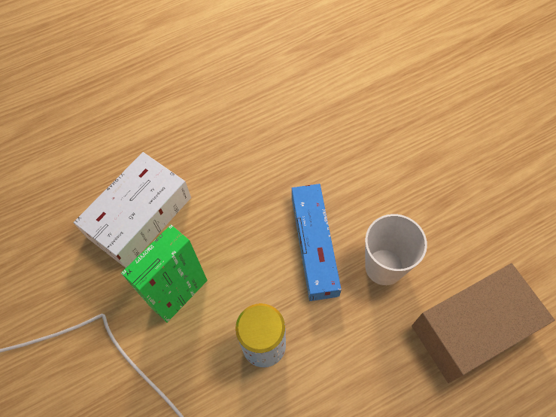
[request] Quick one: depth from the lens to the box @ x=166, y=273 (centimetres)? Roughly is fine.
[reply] Around 73 cm
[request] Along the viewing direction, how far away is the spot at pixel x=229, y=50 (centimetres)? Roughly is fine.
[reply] Around 108 cm
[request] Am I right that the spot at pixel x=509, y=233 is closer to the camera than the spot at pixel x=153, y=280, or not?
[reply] No
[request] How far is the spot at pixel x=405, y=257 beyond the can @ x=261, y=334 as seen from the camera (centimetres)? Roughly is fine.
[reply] Around 14 cm
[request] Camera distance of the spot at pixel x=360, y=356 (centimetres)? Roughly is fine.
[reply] Around 82 cm
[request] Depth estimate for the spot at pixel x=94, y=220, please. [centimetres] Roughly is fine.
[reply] Around 86 cm
